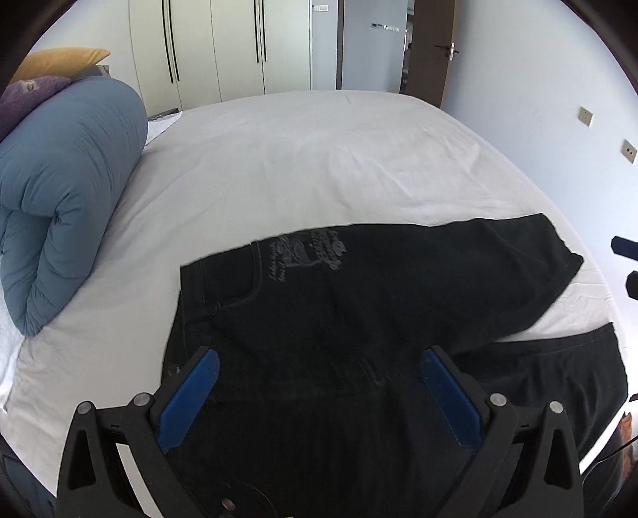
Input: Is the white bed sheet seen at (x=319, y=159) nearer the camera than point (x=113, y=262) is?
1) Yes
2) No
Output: 2)
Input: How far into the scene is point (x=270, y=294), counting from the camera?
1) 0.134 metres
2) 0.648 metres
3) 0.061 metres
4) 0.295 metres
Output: 4)
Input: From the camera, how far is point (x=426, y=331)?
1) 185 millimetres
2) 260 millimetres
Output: 2)
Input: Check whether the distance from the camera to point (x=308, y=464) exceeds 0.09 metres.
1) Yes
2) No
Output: 1)
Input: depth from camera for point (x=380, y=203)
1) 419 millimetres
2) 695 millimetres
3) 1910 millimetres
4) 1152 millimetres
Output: 1)
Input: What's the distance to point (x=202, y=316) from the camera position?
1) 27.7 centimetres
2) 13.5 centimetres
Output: 1)
